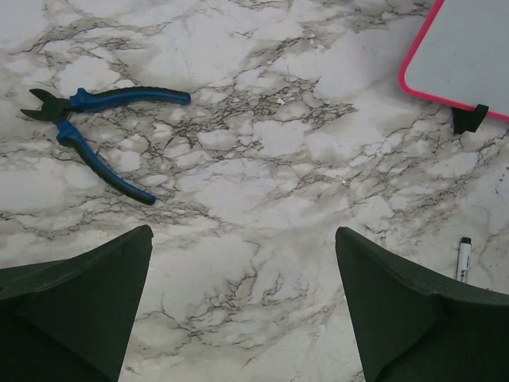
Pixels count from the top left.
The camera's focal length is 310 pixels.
> If the camera were rotated 180 degrees about its viewing axis, would the black clip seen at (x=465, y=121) appear to the left of the gripper?
yes
> Is the claim 'the black clip is not on the left side of the photo' correct?
yes
